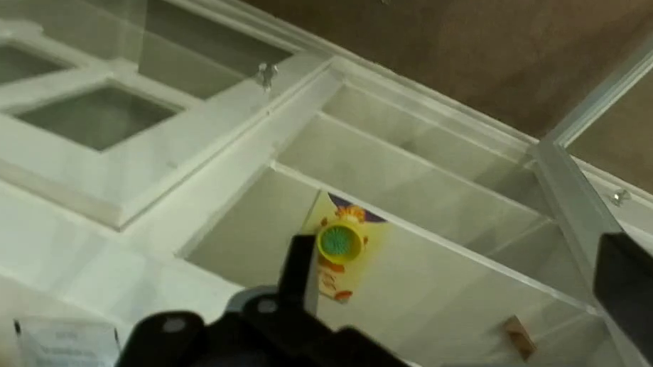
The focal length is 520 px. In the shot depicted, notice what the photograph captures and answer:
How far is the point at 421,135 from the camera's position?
3.531 ft

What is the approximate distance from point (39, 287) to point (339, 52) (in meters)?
0.865

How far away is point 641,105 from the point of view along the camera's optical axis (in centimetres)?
97.2

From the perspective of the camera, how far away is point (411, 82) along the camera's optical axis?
1108 mm

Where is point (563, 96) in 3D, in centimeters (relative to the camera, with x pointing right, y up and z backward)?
(56.1, 20.7, -119.7)

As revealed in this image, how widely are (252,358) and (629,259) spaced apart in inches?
3.98

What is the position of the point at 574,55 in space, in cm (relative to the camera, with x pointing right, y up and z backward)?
(57.0, 29.6, -116.3)

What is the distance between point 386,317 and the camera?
67.5cm

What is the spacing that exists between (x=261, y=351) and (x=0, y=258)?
0.866ft

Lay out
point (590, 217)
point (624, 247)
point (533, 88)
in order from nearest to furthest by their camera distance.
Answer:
point (624, 247) < point (590, 217) < point (533, 88)

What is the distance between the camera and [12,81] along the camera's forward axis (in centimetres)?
52.2

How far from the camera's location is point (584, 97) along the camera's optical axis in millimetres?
1184

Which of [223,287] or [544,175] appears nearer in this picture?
[223,287]

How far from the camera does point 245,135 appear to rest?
0.597 metres

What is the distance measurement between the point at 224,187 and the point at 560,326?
1.474 feet

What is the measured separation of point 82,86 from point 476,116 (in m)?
0.809

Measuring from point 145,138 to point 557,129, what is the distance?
0.913 metres

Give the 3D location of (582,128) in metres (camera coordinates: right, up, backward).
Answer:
(0.542, 0.118, -1.070)

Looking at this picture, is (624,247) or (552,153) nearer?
(624,247)

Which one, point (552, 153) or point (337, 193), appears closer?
point (337, 193)

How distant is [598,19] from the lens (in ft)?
3.695

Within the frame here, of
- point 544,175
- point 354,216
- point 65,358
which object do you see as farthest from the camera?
point 544,175

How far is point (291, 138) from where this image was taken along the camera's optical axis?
0.686 metres
